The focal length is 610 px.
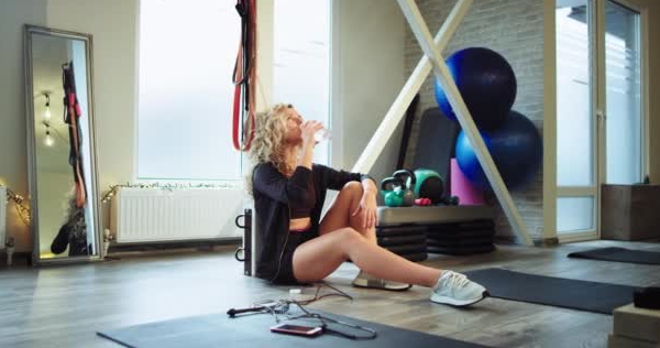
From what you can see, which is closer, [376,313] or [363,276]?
[376,313]

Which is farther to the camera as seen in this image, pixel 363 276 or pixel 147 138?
pixel 147 138

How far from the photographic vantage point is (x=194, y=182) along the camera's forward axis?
5434 millimetres

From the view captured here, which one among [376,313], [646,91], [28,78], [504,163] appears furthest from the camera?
[646,91]

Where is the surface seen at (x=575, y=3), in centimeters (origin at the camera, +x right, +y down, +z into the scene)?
(273, -189, 679)

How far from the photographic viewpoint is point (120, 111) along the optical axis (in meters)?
4.92

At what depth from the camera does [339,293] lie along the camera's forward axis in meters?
3.15

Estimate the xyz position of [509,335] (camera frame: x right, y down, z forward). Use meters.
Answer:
(0.68, 0.61, 2.30)

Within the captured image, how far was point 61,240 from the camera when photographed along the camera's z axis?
439 cm

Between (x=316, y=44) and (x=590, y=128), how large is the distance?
3216mm

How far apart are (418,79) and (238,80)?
1791 mm

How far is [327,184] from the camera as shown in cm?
358

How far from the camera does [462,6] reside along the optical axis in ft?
17.7

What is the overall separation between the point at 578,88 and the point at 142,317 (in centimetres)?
569

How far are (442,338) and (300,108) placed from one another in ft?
14.6

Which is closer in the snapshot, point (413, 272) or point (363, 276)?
point (413, 272)

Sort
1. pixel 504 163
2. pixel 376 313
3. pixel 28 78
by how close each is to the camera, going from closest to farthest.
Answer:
pixel 376 313 → pixel 28 78 → pixel 504 163

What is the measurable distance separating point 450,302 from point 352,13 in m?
4.70

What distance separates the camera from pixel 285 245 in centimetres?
321

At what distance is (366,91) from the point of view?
6.97 meters

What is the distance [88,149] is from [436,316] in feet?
10.3

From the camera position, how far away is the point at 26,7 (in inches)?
175

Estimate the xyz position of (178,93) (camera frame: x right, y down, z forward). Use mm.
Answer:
(-1332, -712, 5394)
